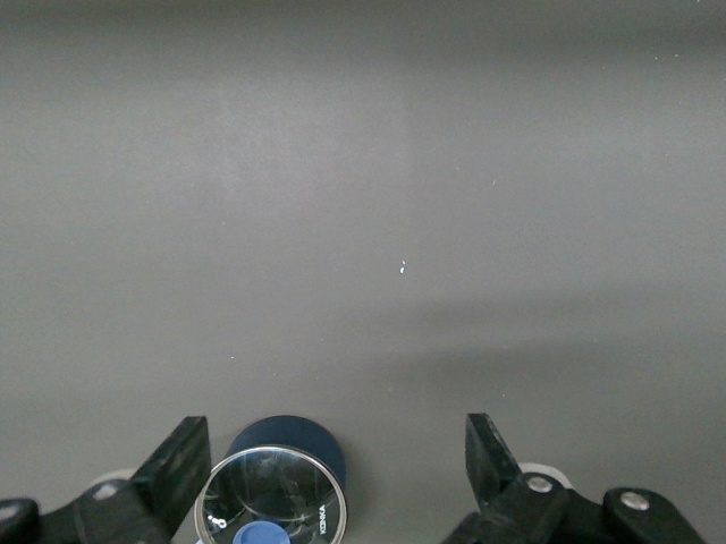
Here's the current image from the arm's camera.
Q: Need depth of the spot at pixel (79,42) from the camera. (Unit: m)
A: 0.492 m
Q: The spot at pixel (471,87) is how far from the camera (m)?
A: 0.503 m
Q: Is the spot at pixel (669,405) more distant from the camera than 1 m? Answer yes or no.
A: no
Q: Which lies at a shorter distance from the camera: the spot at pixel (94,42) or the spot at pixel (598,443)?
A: the spot at pixel (94,42)
